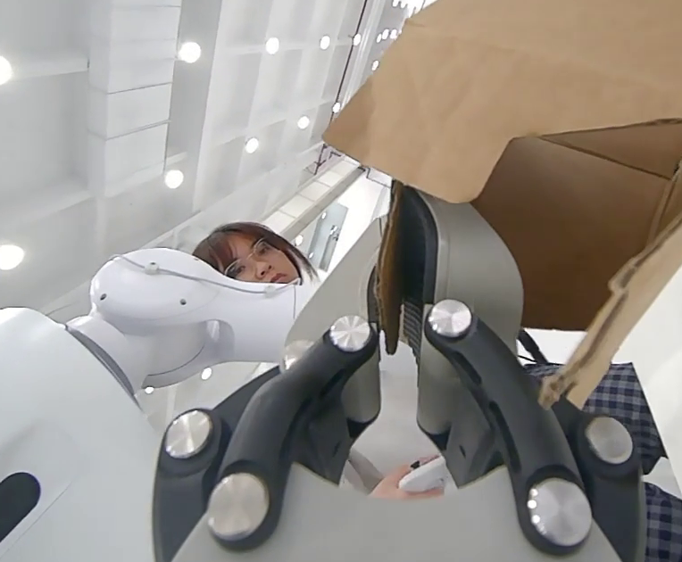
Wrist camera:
Prompt: distance camera the carton at <598, 47>
Response: roughly 0.07m

Prompt: Distance from camera to the surface at <217, 128>: does it exceed 8.5m? (Y/N)
Response: N

Prompt: What depth would a depth sensor at the camera report for the surface at <98, 128>?
Response: roughly 4.01m

Prompt: Could you estimate how far the surface at <37, 7> is from the camera?
Response: roughly 3.20m

Prompt: How far off is the surface at <362, 303> from whoever took this picture?
Response: roughly 0.10m

Prompt: Find the distance between the surface at <436, 147> and the camera.
Response: roughly 0.09m

